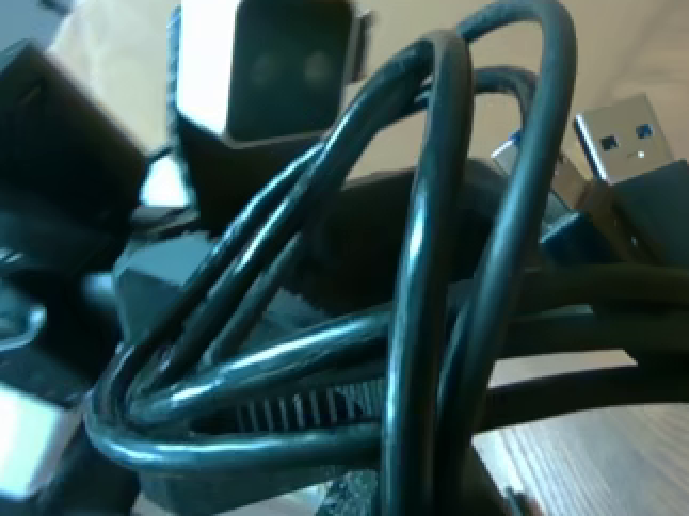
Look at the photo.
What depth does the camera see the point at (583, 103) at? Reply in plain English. Maybe 100.0 cm.
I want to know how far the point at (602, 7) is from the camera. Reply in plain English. 95.6 cm, roughly.
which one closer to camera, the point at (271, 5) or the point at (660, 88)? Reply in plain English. The point at (271, 5) is nearer.
